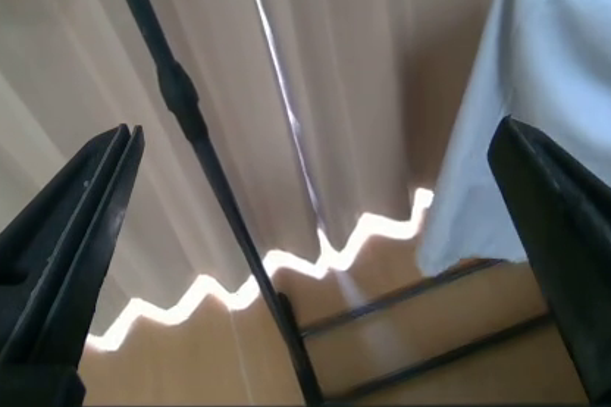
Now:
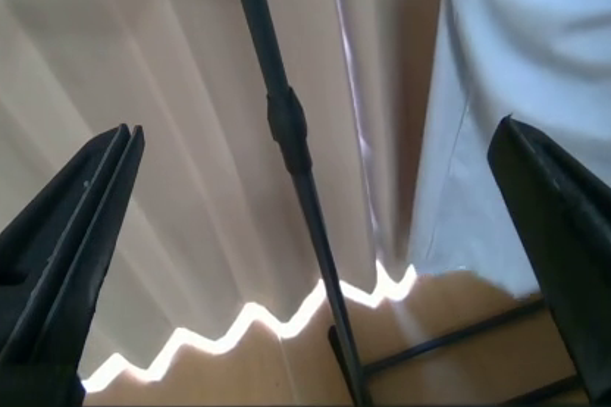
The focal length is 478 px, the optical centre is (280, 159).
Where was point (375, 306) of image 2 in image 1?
[320, 276]
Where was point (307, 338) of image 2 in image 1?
[256, 308]
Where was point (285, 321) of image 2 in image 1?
[233, 291]
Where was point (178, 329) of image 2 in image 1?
[132, 300]
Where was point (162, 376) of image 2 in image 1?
[118, 346]
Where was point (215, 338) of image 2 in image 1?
[166, 307]
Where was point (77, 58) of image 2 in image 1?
[10, 42]
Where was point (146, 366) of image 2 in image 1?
[101, 334]
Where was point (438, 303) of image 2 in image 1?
[378, 272]
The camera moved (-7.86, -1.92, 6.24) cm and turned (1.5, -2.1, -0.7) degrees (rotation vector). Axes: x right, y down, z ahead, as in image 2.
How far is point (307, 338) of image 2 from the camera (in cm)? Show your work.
Match in image 1: (256, 308)
Lens distortion: small
Without the rotation = (256, 308) rotated by (-1.5, 2.1, 0.7) degrees = (272, 321)
Shift in x = 272 - 307 = -35 px
Pixels from centre = 272 - 280 = -8 px
Depth = (focal length · move right - pixels from centre · move ahead) / shift = (478 · (-7.86) - (-8) · 6.24) / (-35) = (-3757.08 - (-49.92)) / (-35) = -3707.16 / (-35) = 105.9 cm
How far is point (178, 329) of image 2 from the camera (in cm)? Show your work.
Match in image 1: (132, 300)
Lens distortion: small
Without the rotation = (132, 300) rotated by (-1.5, 2.1, 0.7) degrees = (148, 310)
Shift in x = 148 - 178 = -30 px
Pixels from centre = 148 - 280 = -132 px
Depth = (focal length · move right - pixels from centre · move ahead) / shift = (478 · (-7.86) - (-132) · 6.24) / (-30) = (-3757.08 - (-823.68)) / (-30) = -2933.4 / (-30) = 97.8 cm
